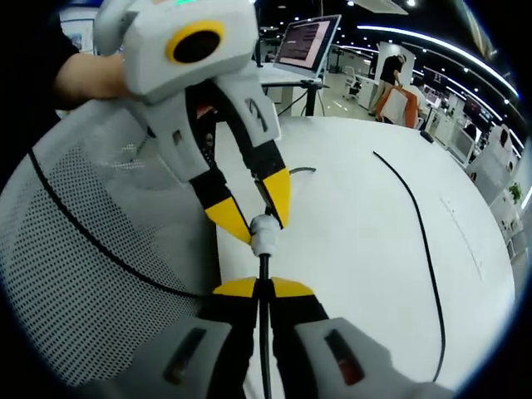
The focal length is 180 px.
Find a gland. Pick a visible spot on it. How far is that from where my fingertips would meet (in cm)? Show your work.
Where the fingertips would meet: pixel (272, 281), depth ≈ 12.5 cm
Gland: pixel (263, 233), depth ≈ 12.7 cm
Forward = object depth - fingertip depth = 12.7 - 12.5 = 0.2 cm
Right of the fingertips ≈ -0.6 cm
Down from the fingertips ≈ -3.8 cm
Total distance = √(forward² + right² + down²) = √(0.2² + (-0.6)² + (-3.8)²) = 3.9 cm
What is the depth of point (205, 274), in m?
0.212
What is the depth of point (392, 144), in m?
0.489
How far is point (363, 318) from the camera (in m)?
0.162
